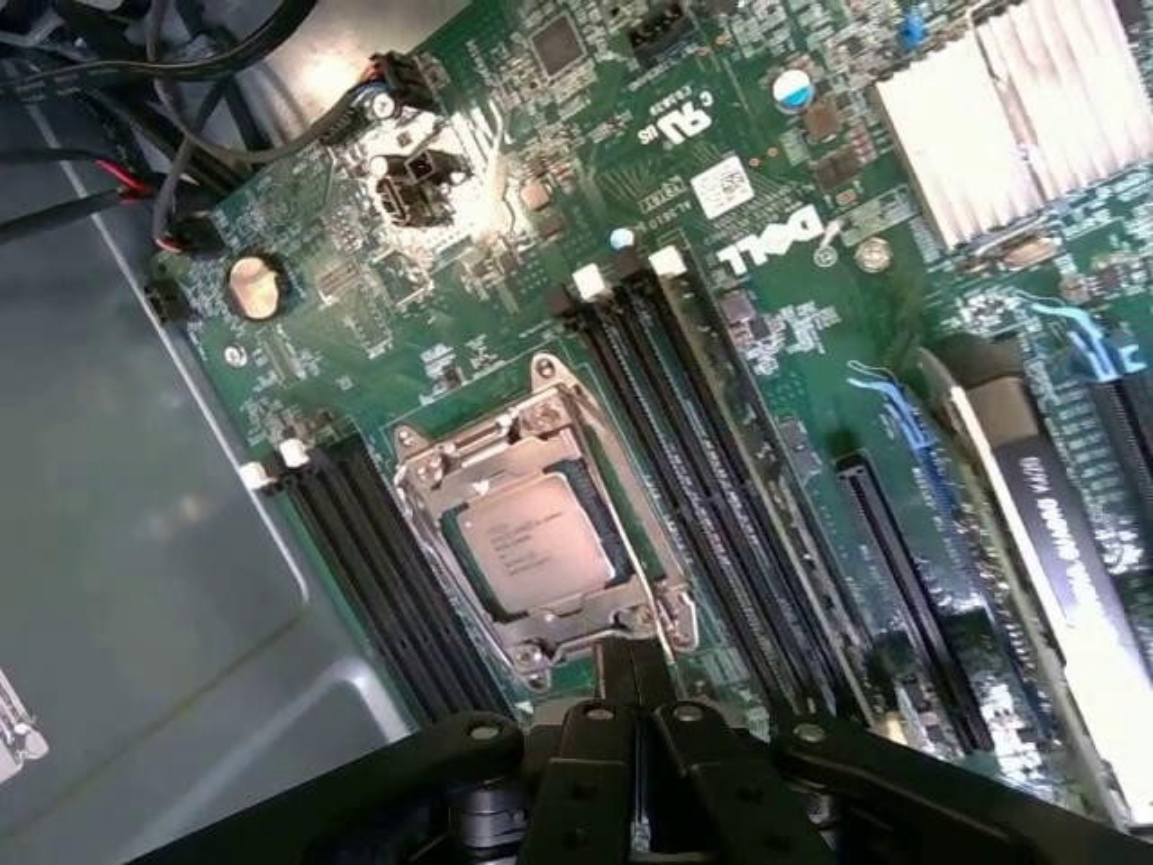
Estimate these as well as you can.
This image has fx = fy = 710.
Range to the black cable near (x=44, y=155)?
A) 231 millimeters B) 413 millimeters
A

